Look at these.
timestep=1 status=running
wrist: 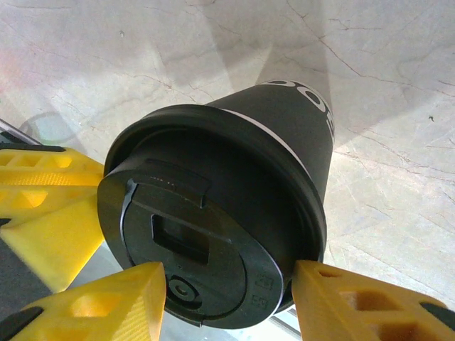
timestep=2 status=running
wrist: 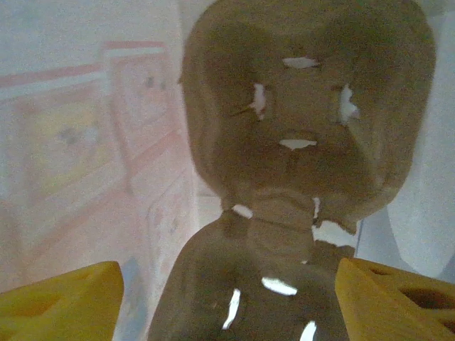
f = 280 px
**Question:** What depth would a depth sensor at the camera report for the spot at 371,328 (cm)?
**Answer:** 7.3

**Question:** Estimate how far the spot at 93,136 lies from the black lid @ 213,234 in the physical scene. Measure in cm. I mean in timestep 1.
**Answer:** 26.1

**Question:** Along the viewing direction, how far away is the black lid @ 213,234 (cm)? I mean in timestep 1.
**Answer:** 8.0

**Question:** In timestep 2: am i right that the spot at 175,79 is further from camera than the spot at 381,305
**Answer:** yes

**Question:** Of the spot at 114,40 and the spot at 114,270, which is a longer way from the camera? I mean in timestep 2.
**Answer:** spot at 114,40

